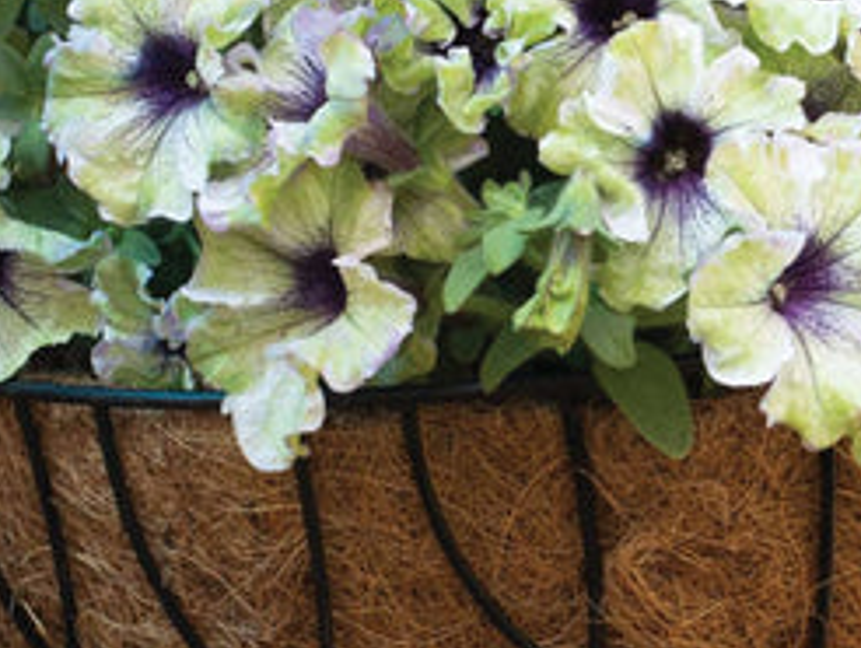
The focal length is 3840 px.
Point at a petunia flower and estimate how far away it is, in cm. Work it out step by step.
Pixel: (295, 306)
Opposite edges: (246, 453), (344, 166)
Span in pixels = √((344 - 246)² + (453 - 166)²) = 303 px
Actual span ≈ 7.2 cm
Distance from the camera = focal length × actual span / span in pixels = 3840 × 7.2 / 303 = 91.2 cm
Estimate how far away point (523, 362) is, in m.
0.913
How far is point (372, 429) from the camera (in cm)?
92.5
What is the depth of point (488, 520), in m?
0.929
